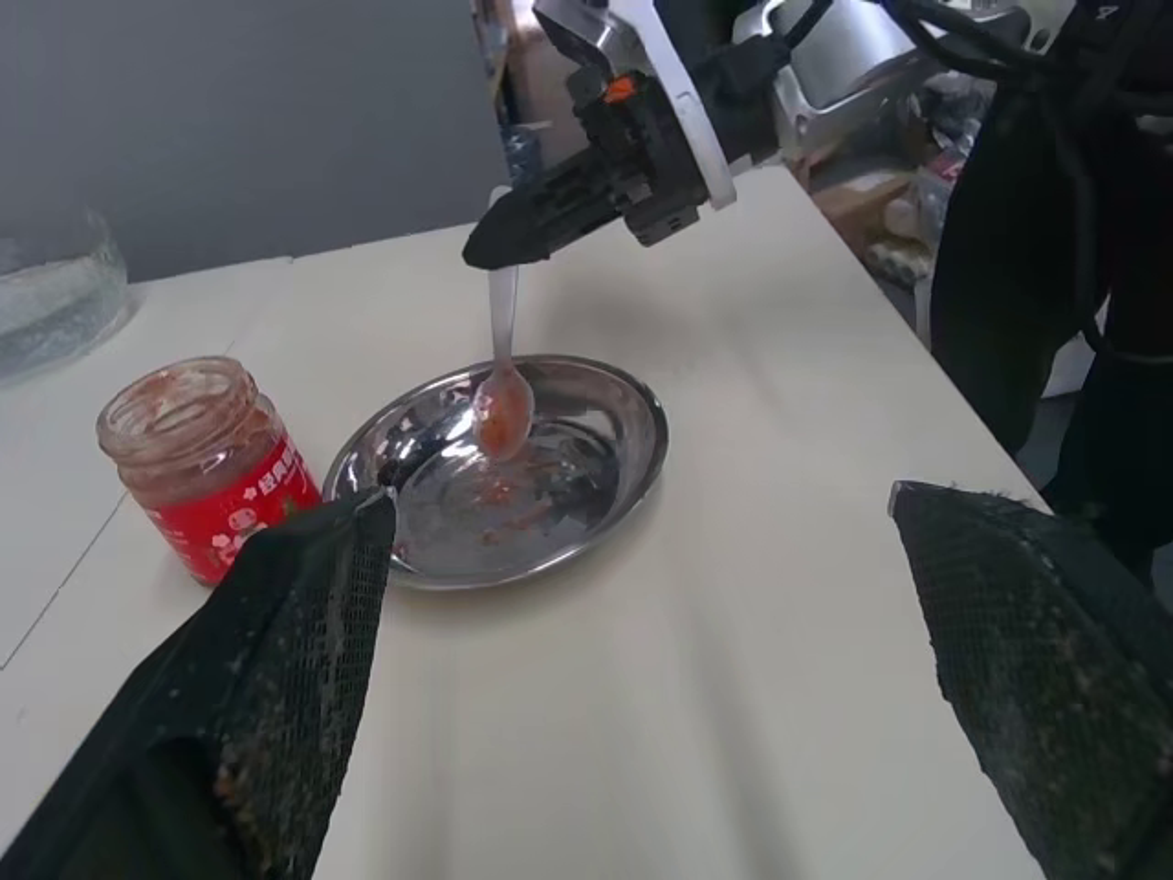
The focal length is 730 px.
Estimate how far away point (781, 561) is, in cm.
25.2
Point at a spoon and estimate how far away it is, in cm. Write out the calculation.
Position in the image: (504, 367)
Edge pixels: (504, 270), (504, 457)
Size in pixels = 457 - 270 = 187 px
True size ≈ 8.4 cm
Depth = focal length · true size / size in pixels = 730 · 8.4 / 187 = 32.8 cm
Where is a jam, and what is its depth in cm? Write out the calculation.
Position in the image: (186, 409)
Edge pixels: (142, 508), (273, 405)
Size in pixels = √((273 - 142)² + (508 - 405)²) = 167 px
True size ≈ 5.8 cm
Depth = focal length · true size / size in pixels = 730 · 5.8 / 167 = 25.4 cm
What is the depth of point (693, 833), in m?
0.187
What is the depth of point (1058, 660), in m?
0.067
